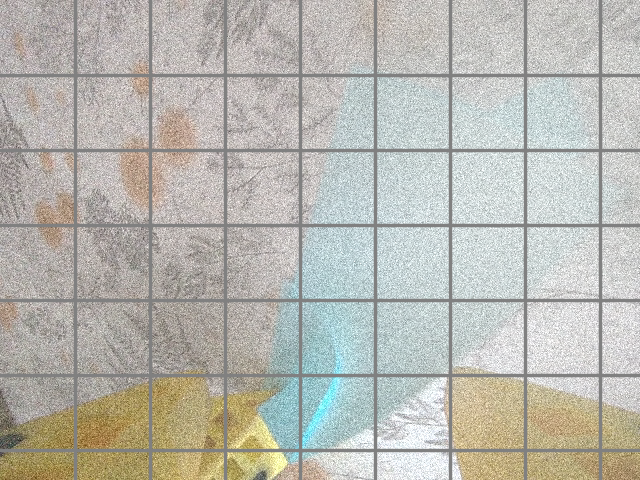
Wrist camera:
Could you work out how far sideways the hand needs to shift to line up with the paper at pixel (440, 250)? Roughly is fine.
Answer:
right: 0.04 m
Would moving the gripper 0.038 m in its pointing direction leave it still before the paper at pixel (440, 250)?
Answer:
yes
